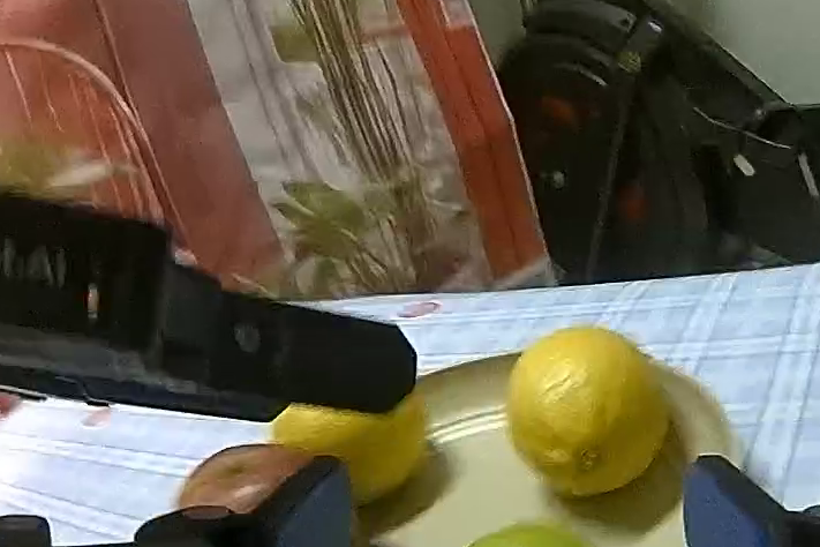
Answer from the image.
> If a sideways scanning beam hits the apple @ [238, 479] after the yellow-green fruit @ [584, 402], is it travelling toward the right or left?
left
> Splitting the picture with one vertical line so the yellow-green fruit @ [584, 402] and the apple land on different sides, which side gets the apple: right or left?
left
